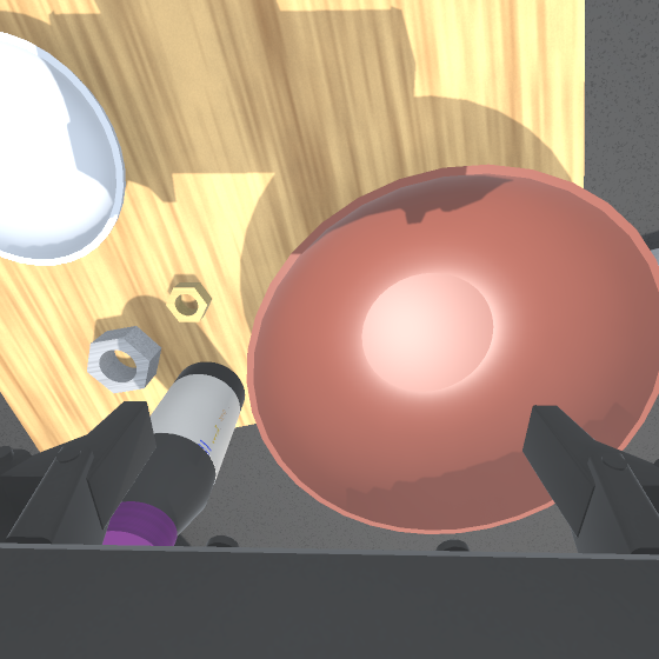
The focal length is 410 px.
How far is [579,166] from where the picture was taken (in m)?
0.20

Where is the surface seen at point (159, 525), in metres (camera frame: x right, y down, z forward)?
(-0.063, 0.072, 0.150)

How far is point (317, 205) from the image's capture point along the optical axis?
20.5 centimetres

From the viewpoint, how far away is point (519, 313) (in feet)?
0.72

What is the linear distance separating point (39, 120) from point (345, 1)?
0.485 ft

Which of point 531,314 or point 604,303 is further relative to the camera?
point 531,314

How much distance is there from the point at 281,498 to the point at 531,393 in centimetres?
17.8

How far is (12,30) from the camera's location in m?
0.18

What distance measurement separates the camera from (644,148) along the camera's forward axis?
193mm

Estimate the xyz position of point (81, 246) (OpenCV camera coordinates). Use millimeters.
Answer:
(-119, -40, 194)

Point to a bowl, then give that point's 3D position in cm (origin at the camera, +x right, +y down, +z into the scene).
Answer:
(452, 345), at (7.0, 0.9, 23.0)

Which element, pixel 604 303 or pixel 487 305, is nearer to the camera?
pixel 604 303

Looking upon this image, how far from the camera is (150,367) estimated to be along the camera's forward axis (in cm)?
22.7

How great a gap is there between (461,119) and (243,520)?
0.940 feet

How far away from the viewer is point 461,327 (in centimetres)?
22.6

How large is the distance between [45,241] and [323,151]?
14.4 centimetres

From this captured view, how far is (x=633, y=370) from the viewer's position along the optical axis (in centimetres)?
18.6

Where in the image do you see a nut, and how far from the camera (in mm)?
(115,368), 236 mm

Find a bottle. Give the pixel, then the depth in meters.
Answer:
[180, 457], 0.171 meters
